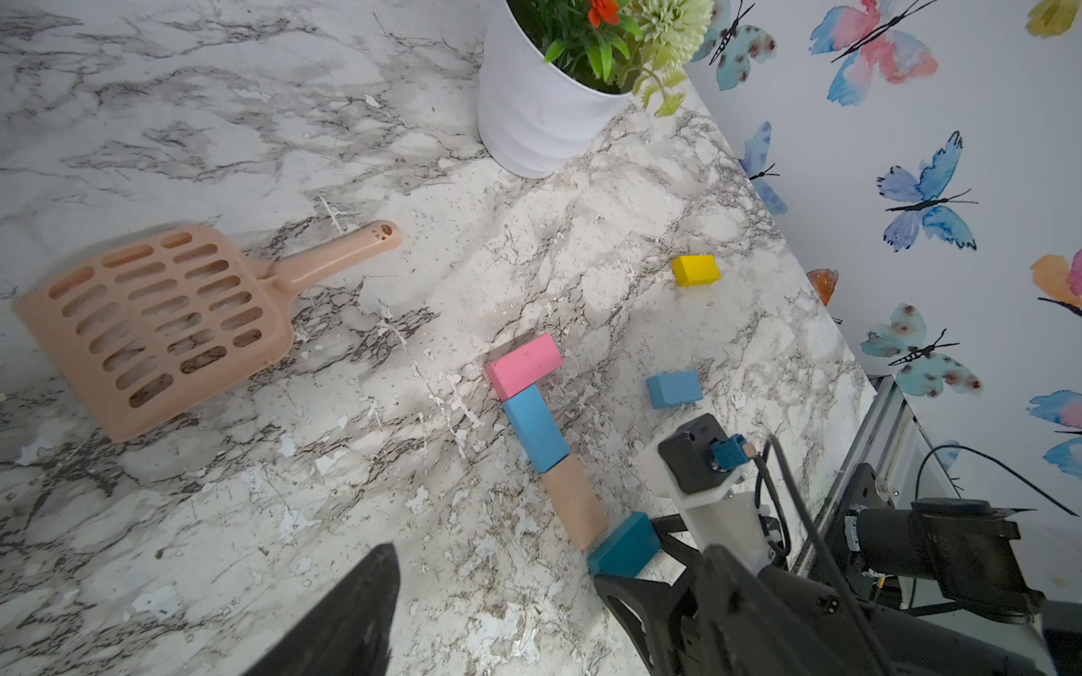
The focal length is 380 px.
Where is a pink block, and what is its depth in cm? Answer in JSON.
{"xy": [522, 362], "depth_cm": 30.2}
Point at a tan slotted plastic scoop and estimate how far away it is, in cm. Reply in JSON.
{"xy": [157, 328], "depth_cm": 19.9}
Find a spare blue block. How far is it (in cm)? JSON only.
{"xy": [675, 388], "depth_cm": 37.1}
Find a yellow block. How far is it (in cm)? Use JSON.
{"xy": [695, 270], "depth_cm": 44.2}
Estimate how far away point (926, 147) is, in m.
0.51
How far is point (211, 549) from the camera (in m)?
0.20
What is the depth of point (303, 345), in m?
0.25
